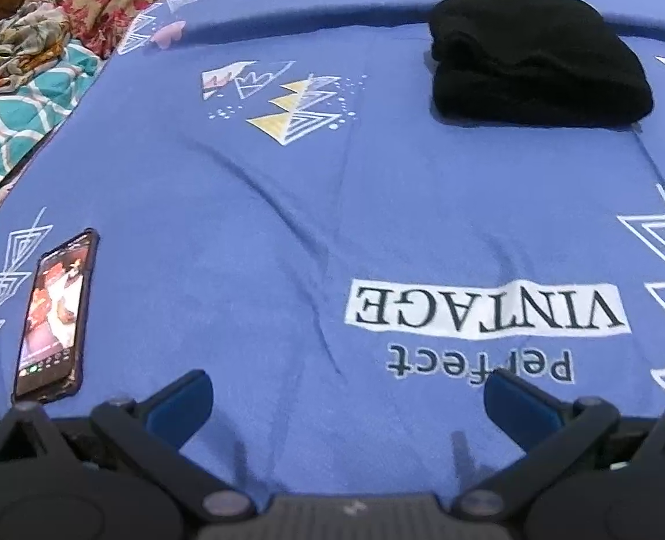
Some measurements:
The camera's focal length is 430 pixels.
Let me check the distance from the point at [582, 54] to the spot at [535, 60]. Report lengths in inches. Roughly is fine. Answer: 2 in.
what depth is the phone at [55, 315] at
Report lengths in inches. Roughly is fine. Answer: 12 in.
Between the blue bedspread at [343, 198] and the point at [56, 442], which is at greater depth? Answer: The blue bedspread at [343, 198].
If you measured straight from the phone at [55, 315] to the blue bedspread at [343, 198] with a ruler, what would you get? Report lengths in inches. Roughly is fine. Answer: 10 in.
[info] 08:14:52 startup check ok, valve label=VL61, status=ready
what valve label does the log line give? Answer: VL61
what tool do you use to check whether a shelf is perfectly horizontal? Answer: a spirit level
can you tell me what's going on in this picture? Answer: a gripper is held over a blue sheet with printed designs and upside-down lettering, with a phone on the left, a folded black cloth item at the top right, and some other patterned fabrics in the top left corner.
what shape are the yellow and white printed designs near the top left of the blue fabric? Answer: they're triangles.
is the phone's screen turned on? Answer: yes, the screen is lit up and showing a picture.
